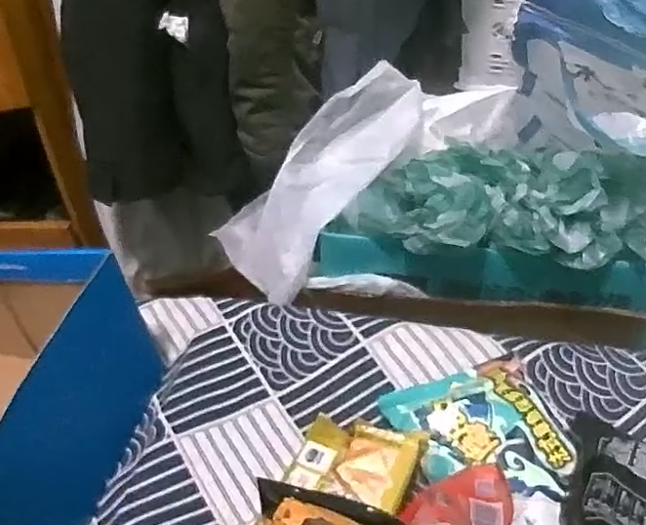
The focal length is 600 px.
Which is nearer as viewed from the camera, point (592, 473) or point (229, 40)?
point (592, 473)

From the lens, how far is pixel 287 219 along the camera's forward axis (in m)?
0.560

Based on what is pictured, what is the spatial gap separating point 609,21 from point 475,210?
0.181 metres

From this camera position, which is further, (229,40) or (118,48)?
(118,48)

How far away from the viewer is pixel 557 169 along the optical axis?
477 mm

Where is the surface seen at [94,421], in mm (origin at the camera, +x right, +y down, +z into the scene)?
(-140, 90, 337)

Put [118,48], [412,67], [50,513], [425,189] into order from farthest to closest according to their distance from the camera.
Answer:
1. [412,67]
2. [118,48]
3. [425,189]
4. [50,513]

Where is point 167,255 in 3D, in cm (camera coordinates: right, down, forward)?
(-23.1, -1.6, 88.2)

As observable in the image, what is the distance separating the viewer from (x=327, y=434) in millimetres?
347

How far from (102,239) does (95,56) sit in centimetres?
39.5

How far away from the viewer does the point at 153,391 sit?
0.405 m

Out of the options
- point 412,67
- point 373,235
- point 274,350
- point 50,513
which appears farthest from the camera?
point 412,67

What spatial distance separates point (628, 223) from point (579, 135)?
0.284 feet

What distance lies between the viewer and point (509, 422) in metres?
0.337

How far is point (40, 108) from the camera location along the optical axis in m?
0.774

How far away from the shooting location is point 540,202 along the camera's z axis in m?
0.477

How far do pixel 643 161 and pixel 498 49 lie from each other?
31.1 cm

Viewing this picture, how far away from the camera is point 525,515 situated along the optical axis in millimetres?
300

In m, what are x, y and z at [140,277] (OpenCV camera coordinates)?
(-0.273, 0.015, 0.876)

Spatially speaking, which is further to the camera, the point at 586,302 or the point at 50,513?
the point at 586,302

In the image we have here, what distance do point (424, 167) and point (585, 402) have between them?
23.2 centimetres

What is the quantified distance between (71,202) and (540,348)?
29.00 inches

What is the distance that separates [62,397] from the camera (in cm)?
30.7
